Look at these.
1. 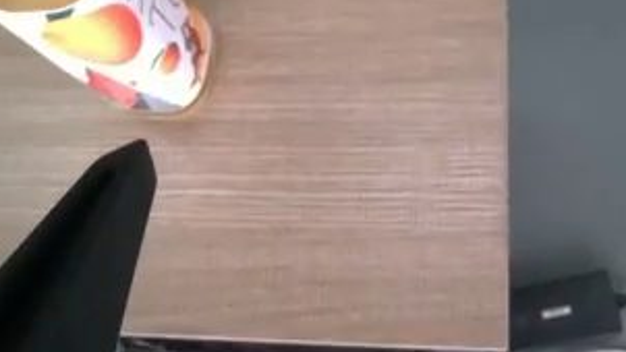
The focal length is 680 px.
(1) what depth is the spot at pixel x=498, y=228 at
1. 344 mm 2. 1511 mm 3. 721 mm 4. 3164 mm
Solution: 1.
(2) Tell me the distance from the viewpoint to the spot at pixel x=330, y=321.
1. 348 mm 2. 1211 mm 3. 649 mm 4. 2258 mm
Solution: 1.
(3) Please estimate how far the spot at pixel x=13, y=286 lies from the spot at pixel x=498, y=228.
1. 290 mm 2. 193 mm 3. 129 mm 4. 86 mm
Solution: 1.
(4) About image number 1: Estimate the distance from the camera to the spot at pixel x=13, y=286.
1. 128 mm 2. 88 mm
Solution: 2.
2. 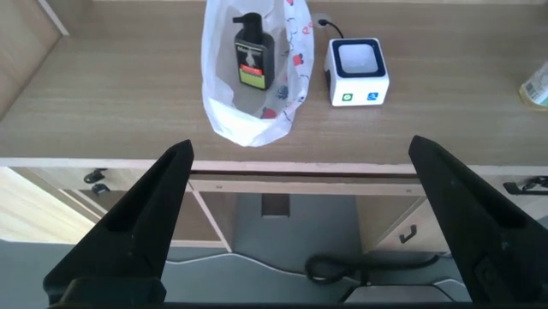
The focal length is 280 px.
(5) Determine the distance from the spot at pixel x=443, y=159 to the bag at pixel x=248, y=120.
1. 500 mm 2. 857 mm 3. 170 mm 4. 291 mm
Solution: 4.
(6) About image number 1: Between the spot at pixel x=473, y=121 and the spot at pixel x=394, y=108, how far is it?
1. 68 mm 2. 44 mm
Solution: 2.
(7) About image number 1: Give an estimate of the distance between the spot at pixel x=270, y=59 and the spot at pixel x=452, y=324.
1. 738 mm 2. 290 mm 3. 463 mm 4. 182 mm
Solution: 4.
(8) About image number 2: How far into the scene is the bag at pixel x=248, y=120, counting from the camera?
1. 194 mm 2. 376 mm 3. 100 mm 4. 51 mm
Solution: 2.
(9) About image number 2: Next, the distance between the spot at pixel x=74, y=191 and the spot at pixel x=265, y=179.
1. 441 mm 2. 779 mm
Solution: 1.
